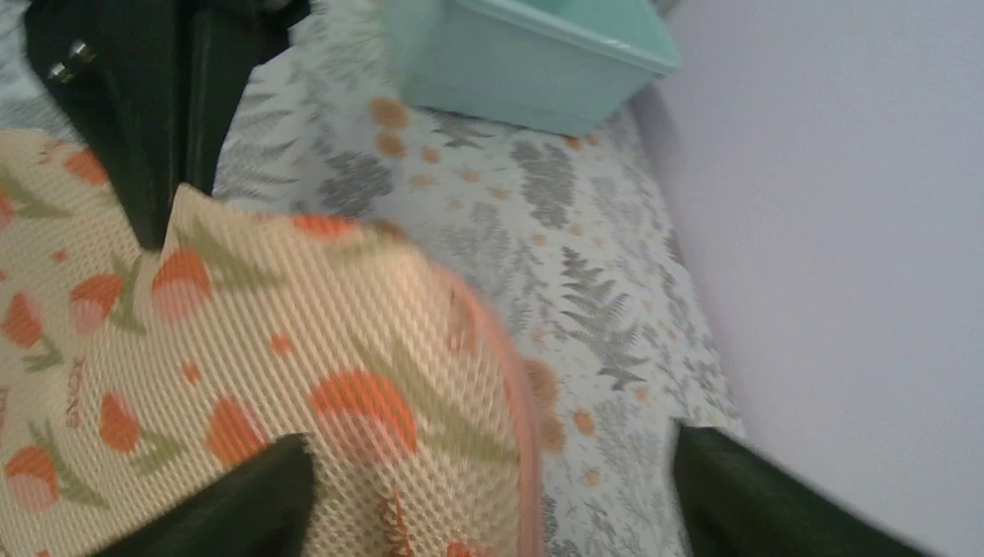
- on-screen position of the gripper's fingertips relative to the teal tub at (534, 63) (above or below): Below.
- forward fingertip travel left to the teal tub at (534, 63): 17.4 in.
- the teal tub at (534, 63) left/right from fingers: 0.9 in to the right.
